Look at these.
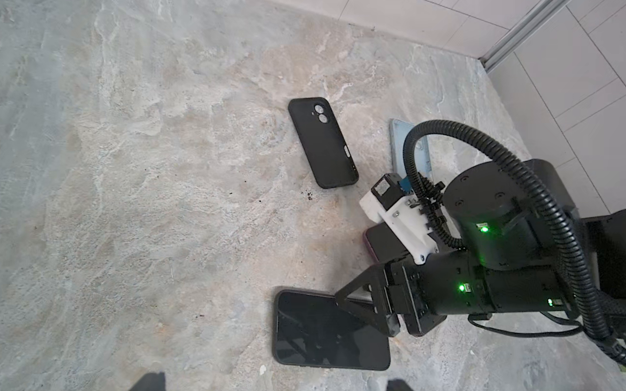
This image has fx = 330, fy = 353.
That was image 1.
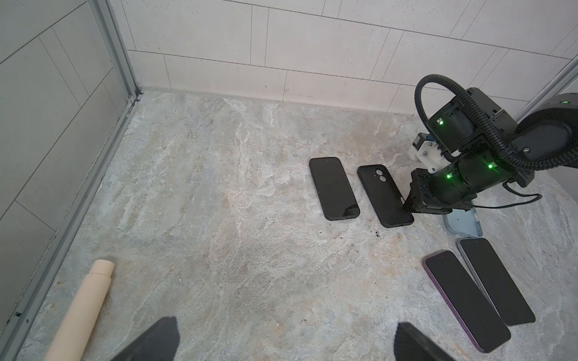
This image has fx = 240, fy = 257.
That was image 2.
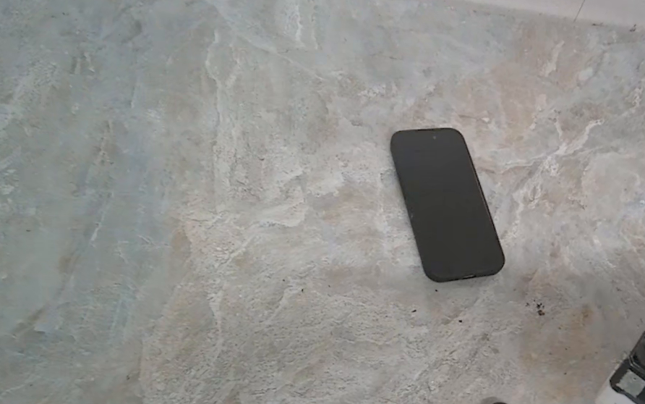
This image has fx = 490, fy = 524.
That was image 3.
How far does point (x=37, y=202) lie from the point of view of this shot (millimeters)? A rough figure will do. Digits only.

412

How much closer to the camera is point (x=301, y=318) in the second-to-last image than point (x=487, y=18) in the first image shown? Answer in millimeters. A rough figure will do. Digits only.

502

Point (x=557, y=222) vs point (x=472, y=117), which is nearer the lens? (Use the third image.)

point (x=557, y=222)

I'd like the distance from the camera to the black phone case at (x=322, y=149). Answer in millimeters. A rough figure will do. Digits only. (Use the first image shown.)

509

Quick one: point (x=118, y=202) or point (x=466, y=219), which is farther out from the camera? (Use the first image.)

point (x=118, y=202)

